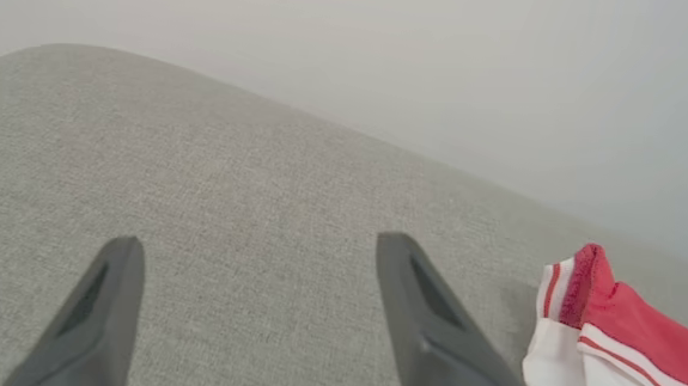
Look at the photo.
the spot at (643, 90) depth value (centimetres):
67.8
the spot at (481, 206) z distance from camera (centimetres):
44.2
the spot at (2, 341) camera depth (centimetres):
22.2
dist the spot at (540, 16) to the spot at (481, 206) (centimetres):
31.0
the spot at (454, 222) vs the spot at (10, 281) nearer camera:
spot at (10, 281)
distance camera to the spot at (420, 117) (centimetres):
73.0
viewer distance to the spot at (540, 16) (centimetres):
65.1
